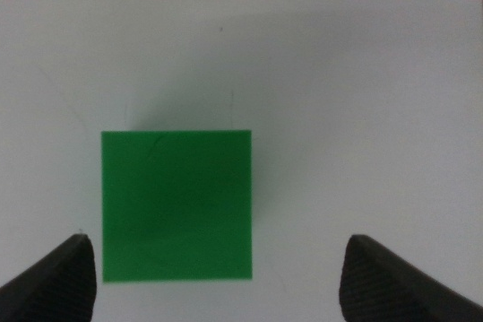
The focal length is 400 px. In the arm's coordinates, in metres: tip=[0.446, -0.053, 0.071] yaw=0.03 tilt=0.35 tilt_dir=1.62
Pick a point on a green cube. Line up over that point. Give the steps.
Green cube: pixel (176, 191)
Where the gripper would land: (216, 252)
Offset right in the picture ≈ -0.013 m
Offset up in the picture ≈ 0.020 m
Picture right, in the arm's axes = (cos(yaw), sin(yaw)) = (cos(0.03), sin(0.03)) = (1.000, 0.030)
Picture up, in the arm's axes = (-sin(yaw), cos(yaw)) = (-0.030, 1.000)
Move = offset right * picture right + offset up * picture up = -0.013 * (1.000, 0.030) + 0.020 * (-0.030, 1.000) = (-0.014, 0.020) m
Target = tip + move = (0.446, -0.053) + (-0.014, 0.020) = (0.432, -0.033) m
Distance to move = sqrt((-0.014)^2 + 0.020^2) = 0.024 m
Already lined up (within 0.02 m)? 0.024 >= 0.02, so no
